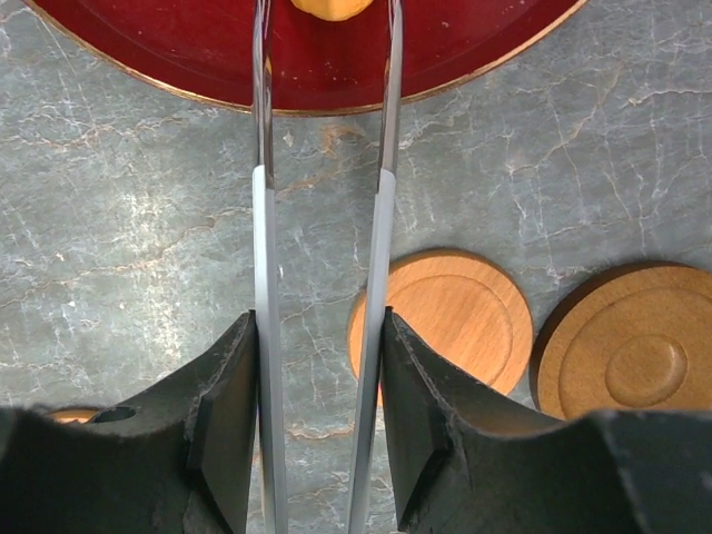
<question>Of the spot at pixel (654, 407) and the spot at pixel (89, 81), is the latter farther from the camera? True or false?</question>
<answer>False.</answer>
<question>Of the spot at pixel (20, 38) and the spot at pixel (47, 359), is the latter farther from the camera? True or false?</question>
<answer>True.</answer>
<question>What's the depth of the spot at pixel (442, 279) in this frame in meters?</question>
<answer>0.228</answer>
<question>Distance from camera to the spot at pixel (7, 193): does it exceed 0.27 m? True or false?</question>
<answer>False.</answer>
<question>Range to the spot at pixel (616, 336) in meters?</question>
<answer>0.239</answer>
